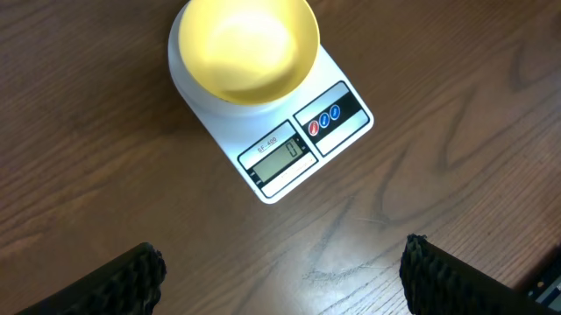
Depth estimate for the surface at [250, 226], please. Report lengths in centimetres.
30.6 cm.
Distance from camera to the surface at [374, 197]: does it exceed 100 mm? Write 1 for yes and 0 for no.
1
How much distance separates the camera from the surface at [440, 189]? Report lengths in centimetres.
32.3 cm.
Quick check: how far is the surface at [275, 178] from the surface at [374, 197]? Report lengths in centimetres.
roughly 11.4 cm
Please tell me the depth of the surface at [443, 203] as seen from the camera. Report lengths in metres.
Roughly 0.322 m.
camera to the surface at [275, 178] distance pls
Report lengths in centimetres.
Looks like 29.6 cm.
